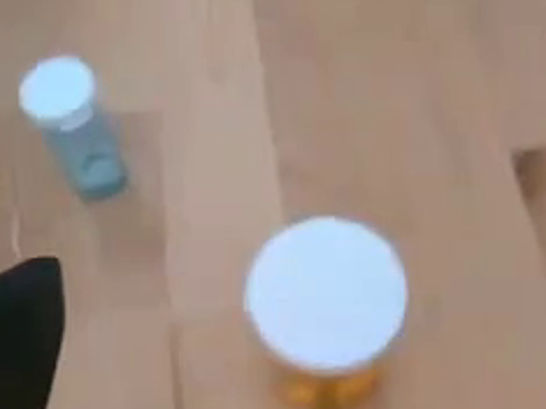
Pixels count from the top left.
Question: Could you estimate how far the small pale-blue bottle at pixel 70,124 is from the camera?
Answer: around 255 millimetres

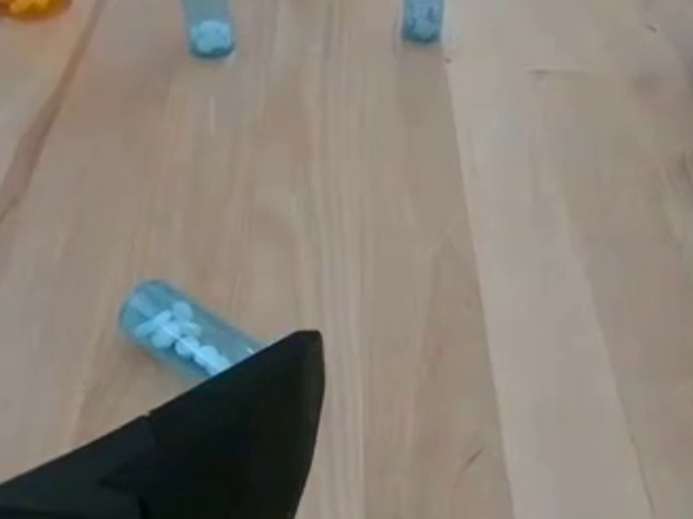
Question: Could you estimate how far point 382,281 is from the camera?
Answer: around 275 millimetres

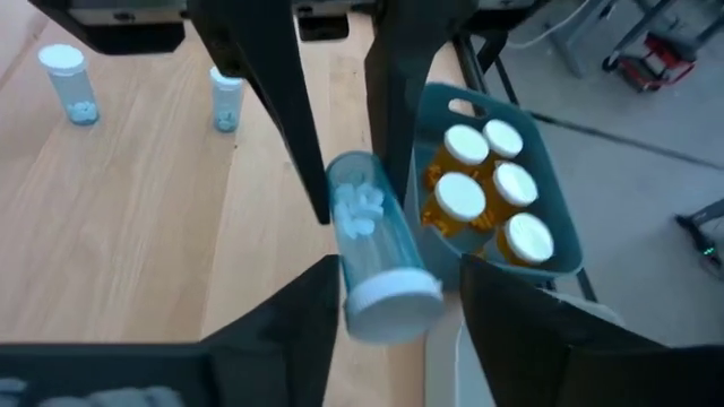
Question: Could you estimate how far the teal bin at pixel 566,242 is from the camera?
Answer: around 318 millimetres

